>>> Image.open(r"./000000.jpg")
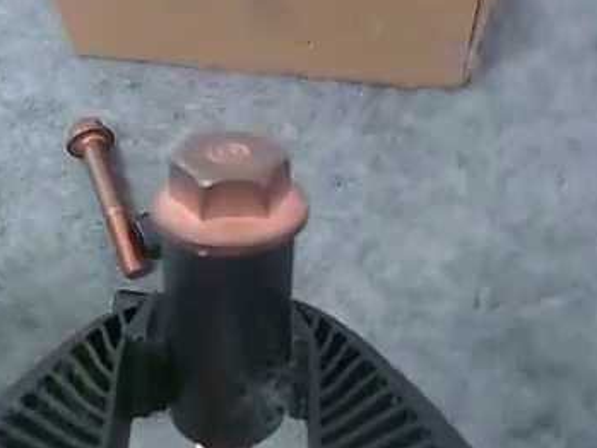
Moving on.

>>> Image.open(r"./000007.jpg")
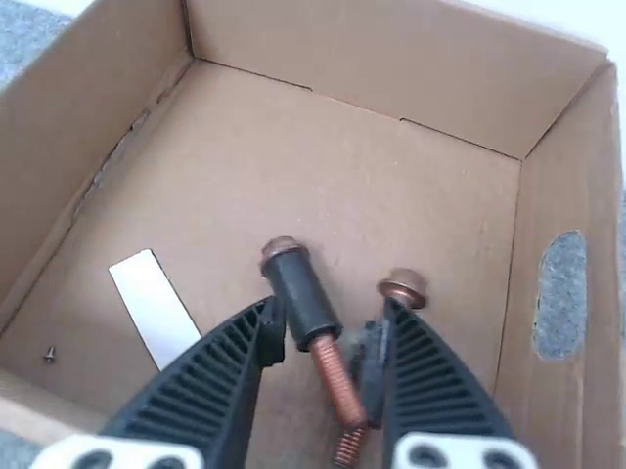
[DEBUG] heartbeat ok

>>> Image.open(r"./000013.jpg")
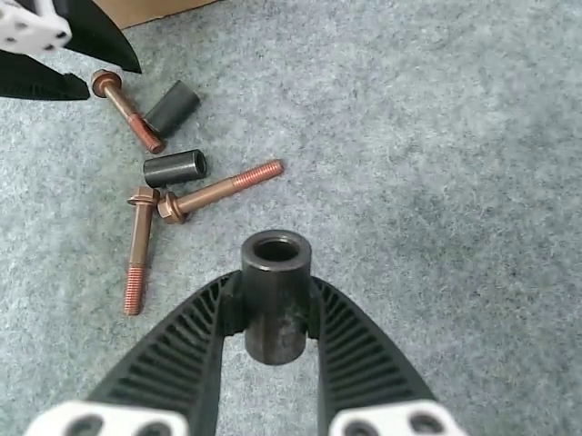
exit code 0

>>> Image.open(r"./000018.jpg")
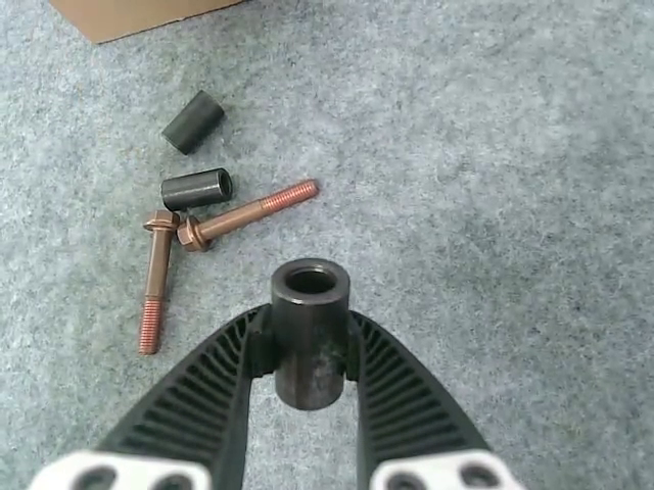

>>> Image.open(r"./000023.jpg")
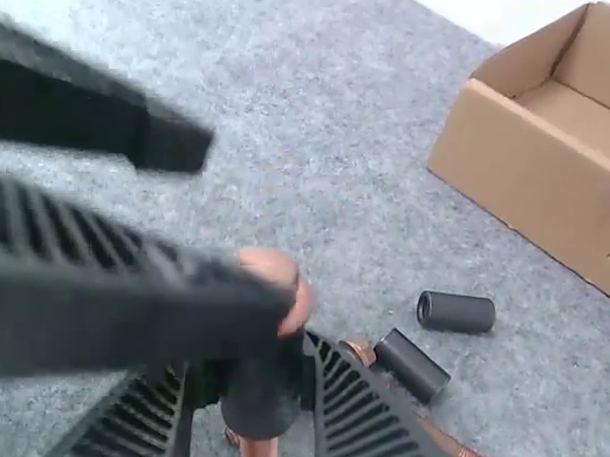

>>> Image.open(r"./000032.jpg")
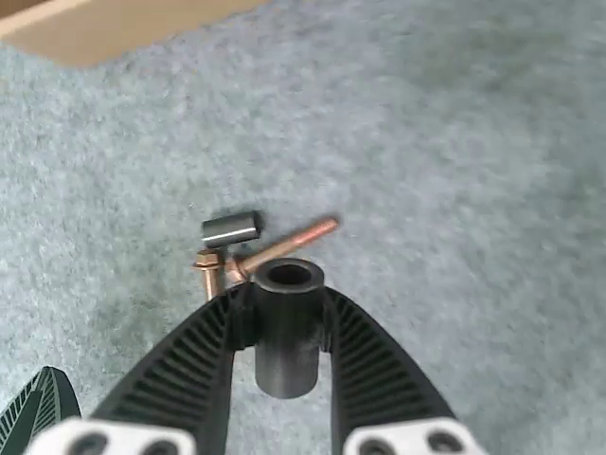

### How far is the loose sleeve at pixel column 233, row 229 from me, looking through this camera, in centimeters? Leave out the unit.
26.1

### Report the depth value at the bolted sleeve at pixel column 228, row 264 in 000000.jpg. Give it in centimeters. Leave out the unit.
10.5

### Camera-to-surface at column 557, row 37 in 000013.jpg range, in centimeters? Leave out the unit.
22.7

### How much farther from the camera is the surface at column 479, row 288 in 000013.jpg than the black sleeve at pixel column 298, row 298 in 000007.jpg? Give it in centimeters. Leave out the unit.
4.3

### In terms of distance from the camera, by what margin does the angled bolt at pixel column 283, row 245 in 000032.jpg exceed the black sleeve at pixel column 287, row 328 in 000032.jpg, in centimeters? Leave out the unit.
15.5

